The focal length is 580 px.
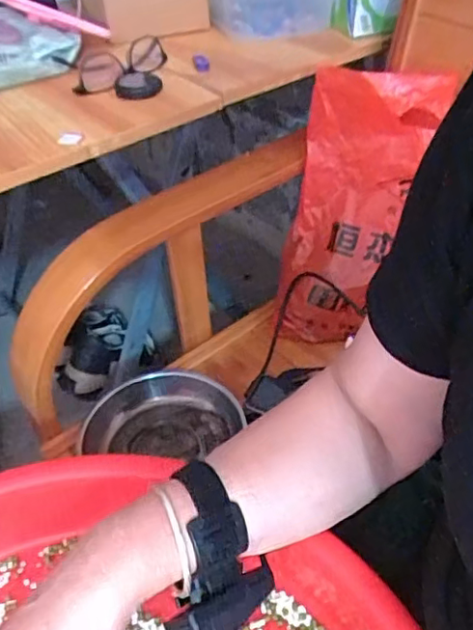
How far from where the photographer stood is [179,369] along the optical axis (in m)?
0.757

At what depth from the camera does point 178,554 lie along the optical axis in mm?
336

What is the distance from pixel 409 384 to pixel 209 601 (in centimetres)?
17.8

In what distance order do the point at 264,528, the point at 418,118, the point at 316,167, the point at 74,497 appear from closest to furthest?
the point at 264,528, the point at 74,497, the point at 418,118, the point at 316,167

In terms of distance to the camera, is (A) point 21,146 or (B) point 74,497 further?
(A) point 21,146

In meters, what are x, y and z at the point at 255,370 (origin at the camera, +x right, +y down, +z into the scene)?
(0.027, 0.077, 0.804)

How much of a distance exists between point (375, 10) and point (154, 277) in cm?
52.2

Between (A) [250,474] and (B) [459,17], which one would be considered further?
(B) [459,17]

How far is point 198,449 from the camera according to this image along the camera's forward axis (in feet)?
2.303

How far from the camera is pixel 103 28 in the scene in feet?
2.415

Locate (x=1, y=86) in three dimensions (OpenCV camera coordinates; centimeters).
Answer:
(-26.3, -25.7, 67.6)

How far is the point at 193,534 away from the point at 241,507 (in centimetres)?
3.4

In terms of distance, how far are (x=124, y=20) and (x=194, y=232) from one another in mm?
286

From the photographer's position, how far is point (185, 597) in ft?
1.149

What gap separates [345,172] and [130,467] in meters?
0.476

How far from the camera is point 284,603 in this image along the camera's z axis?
42.3cm

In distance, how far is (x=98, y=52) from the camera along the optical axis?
72.0 cm

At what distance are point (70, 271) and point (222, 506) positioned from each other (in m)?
0.370

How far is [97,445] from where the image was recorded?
704mm

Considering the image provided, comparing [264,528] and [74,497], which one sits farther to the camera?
[74,497]

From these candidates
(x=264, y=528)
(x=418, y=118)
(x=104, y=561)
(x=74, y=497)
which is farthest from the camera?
(x=418, y=118)

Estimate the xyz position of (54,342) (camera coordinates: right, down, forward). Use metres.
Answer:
(-0.199, 0.031, 0.657)

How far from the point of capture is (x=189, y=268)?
74.9 centimetres
